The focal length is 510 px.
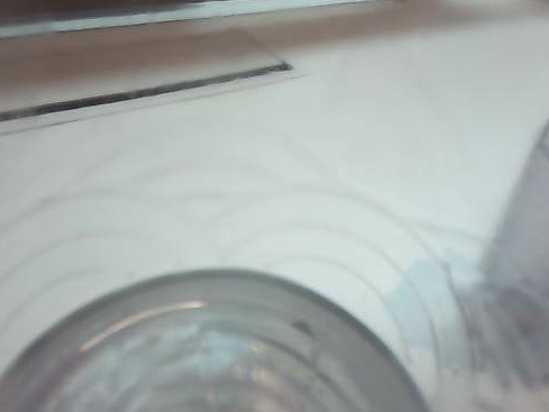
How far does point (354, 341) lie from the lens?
0.813ft

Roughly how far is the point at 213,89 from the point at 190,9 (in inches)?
6.49

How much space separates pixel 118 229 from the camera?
28.3 centimetres

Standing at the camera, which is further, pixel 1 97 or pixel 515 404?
pixel 1 97

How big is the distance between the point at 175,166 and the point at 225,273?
0.104m

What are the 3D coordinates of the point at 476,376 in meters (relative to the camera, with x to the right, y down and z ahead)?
(0.094, 0.080, 0.238)

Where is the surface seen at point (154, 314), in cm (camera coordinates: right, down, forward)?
(-5.7, 5.2, 23.9)

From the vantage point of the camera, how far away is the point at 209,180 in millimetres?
334

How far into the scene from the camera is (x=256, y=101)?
43.5cm

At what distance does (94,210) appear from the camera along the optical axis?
0.293m

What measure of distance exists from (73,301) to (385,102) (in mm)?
335

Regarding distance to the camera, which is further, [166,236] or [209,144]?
[209,144]

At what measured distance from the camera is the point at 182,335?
0.232 meters

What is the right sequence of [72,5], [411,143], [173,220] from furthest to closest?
[72,5] > [411,143] > [173,220]

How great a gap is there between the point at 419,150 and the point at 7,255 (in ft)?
0.983

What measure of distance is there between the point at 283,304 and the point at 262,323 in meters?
0.017

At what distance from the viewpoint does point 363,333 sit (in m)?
0.253

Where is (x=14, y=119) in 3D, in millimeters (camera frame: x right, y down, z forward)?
(-181, -60, 356)

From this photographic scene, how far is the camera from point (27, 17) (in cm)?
45.6

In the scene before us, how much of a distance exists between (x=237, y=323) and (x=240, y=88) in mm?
263

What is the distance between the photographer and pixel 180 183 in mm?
325

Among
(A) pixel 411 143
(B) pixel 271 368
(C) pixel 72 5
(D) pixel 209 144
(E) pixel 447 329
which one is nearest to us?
(B) pixel 271 368

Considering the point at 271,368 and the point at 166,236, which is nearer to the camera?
the point at 271,368
